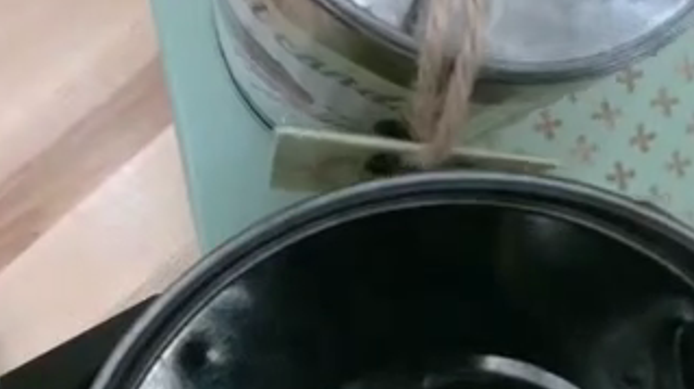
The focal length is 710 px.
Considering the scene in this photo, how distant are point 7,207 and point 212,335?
0.886 feet

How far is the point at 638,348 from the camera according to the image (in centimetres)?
7.9

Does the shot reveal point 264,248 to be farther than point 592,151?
No

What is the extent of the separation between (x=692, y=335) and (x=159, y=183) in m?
0.273

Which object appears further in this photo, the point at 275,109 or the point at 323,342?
the point at 275,109

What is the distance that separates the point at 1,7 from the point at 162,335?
0.971 ft

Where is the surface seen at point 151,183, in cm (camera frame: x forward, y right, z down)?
(32.0, -8.8, -0.5)

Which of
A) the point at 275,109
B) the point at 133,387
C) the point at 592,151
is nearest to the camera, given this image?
the point at 133,387

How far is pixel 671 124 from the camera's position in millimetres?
351

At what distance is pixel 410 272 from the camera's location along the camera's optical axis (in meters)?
0.079

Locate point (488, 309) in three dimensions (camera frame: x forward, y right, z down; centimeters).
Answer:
(8.0, 1.6, 1.3)

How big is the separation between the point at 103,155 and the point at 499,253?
27.2cm

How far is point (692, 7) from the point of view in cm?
9.9

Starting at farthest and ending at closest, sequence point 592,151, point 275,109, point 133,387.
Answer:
1. point 592,151
2. point 275,109
3. point 133,387

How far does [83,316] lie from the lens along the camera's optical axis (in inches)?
12.16

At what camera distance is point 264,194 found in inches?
6.80

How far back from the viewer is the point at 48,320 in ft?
1.006

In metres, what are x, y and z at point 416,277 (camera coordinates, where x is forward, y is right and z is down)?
(0.079, 0.008, 0.009)

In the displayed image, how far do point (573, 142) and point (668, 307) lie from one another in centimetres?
27.7

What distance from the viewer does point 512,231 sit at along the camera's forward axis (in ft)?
0.257

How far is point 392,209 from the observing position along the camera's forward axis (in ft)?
0.253
